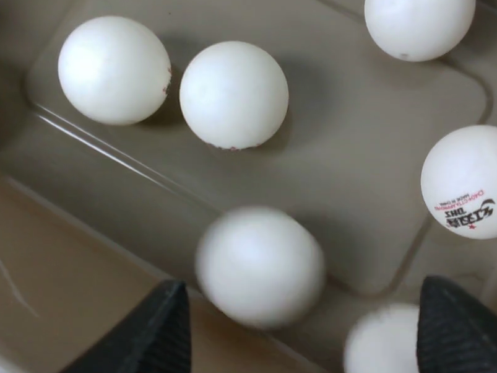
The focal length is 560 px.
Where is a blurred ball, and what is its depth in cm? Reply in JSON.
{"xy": [259, 266], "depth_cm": 18.4}
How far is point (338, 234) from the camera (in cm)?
21.9
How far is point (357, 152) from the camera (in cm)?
22.3
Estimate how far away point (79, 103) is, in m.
0.200
